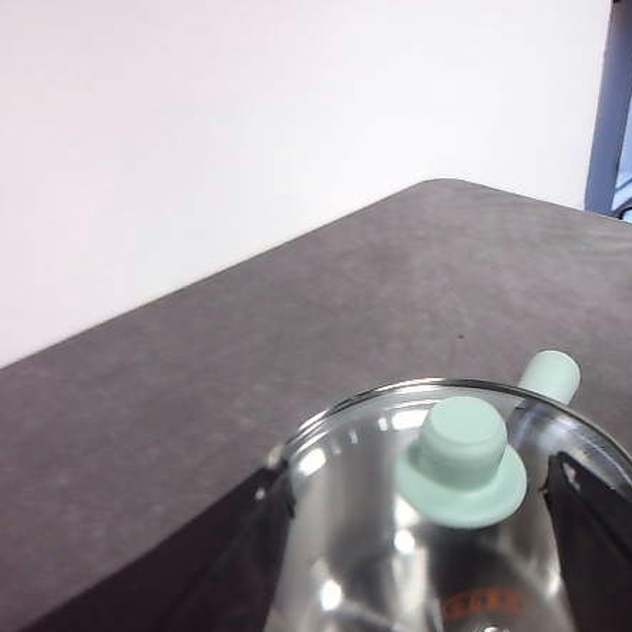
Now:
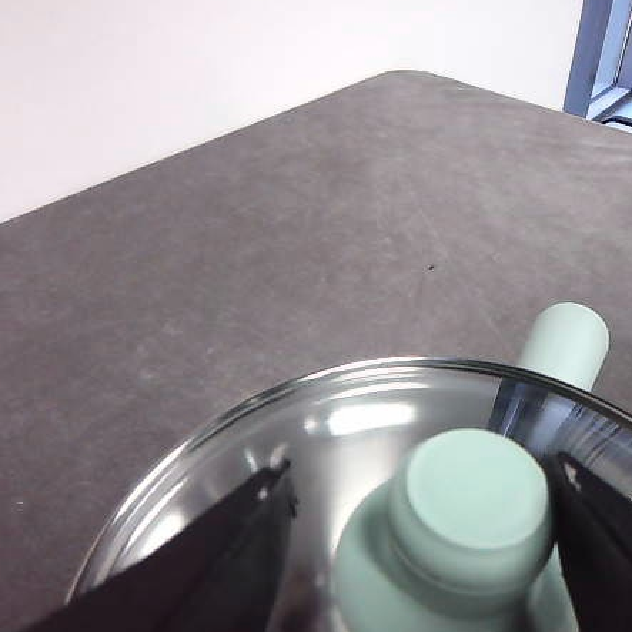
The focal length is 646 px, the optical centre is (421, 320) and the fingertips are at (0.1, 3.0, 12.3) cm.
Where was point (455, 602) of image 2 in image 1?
[457, 479]
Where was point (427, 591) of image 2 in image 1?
[442, 475]
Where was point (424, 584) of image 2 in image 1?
[444, 470]
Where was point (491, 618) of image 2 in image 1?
[477, 488]
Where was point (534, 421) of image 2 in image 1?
[519, 419]
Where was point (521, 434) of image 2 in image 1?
[508, 425]
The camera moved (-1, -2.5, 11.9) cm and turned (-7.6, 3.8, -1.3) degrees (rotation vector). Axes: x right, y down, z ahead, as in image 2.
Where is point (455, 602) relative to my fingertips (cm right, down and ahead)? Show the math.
In image 1: (457, 479)
Lens distortion: small
With the camera's turn undone = (457, 479) rotated by (7.6, -3.8, 1.3) degrees = (411, 391)
Disparity in y = 391 - 602 = -211 px
Pixels from centre = 391 - 320 = 71 px
Depth = (focal length · move down - pixels from centre · move ahead) / disparity = (646 · (-2.5) - 71 · 11.9) / (-211) = (-1615 - 844.9) / (-211) = -2459.9 / (-211) = 11.7 cm
Right of the camera = (x - centre x) · depth / focal length = (455 - 421) · 11.7 / 646 = 0.6 cm
Down from the camera = (y - centre y) · depth / focal length = (602 - 320) · 11.7 / 646 = 5.1 cm
From the fingertips = (right, down, depth) - fingertips = (0.6, 5.1, 11.7) - (0.1, 3.0, 12.3) = (0.5, 2.1, -0.6) cm
Between the fingers? maybe
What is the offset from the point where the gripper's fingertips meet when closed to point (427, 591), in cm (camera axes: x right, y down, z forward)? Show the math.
In image 1: (442, 475)
Lens distortion: small
With the camera's turn undone = (442, 475) rotated by (7.6, -3.8, 1.3) degrees = (397, 387)
Disparity in y = 387 - 591 = -204 px
Pixels from centre = 387 - 320 = 67 px
Depth = (focal length · move down - pixels from centre · move ahead) / disparity = (646 · (-2.5) - 67 · 11.9) / (-204) = (-1615 - 797.3) / (-204) = -2412.3 / (-204) = 11.8 cm
Right of the camera = (x - centre x) · depth / focal length = (427 - 421) · 11.8 / 646 = 0.1 cm
Down from the camera = (y - centre y) · depth / focal length = (591 - 320) · 11.8 / 646 = 5.0 cm
From the fingertips = (right, down, depth) - fingertips = (0.1, 5.0, 11.8) - (0.1, 3.0, 12.3) = (0.0, 2.0, -0.5) cm
Between the fingers? maybe
